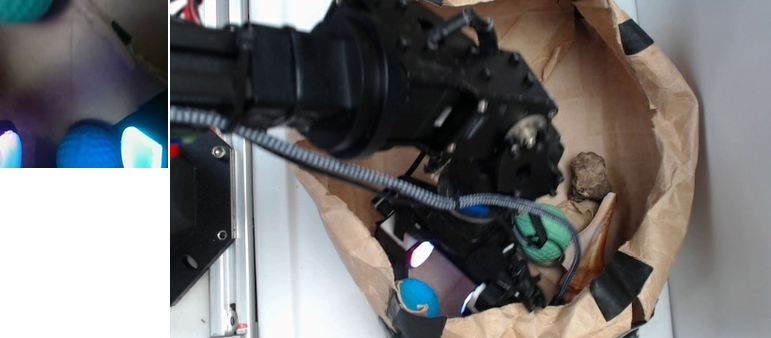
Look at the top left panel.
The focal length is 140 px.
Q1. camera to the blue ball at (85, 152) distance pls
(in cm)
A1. It's 7.5 cm away.

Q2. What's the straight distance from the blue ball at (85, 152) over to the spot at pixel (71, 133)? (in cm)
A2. roughly 1.5 cm

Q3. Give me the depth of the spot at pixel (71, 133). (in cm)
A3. The depth is 8.5 cm.

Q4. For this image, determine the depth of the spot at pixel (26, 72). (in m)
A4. Depth: 0.087 m.

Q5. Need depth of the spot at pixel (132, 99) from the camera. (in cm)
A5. Approximately 8.8 cm.

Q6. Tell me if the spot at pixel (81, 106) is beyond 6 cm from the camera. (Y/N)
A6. Y.

